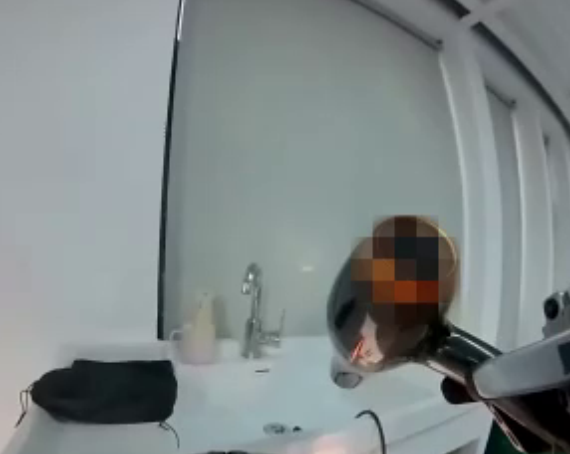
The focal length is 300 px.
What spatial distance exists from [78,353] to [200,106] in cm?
89.5

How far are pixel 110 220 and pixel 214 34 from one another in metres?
0.901

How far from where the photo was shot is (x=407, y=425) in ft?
1.436

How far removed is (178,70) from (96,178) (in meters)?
0.568

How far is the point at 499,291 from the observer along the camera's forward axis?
1.587m

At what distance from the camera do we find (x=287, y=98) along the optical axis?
1.238 m

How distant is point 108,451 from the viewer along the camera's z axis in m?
0.280

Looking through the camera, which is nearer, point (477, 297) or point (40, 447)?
point (40, 447)

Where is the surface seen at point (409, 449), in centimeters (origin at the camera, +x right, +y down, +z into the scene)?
(24.8, 38.4, 44.6)

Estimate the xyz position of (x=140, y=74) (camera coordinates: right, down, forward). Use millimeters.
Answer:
(-397, -469, 815)

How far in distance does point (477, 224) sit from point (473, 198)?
0.150 m

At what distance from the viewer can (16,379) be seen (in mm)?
493

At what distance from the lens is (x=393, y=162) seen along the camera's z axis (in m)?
1.467

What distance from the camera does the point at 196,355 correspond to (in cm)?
65.6

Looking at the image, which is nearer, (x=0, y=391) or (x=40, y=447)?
(x=40, y=447)

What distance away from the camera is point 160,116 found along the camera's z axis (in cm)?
81.8

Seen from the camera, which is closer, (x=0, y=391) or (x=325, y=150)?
(x=0, y=391)

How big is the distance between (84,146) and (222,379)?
28.08 inches

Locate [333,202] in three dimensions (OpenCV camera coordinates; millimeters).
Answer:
(192, -100, 1230)

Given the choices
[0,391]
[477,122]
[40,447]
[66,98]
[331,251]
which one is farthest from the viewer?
[477,122]

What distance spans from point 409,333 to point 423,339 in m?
0.017

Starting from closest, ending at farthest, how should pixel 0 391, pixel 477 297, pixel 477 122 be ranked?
pixel 0 391 → pixel 477 297 → pixel 477 122

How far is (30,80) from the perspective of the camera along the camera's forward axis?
2.167ft
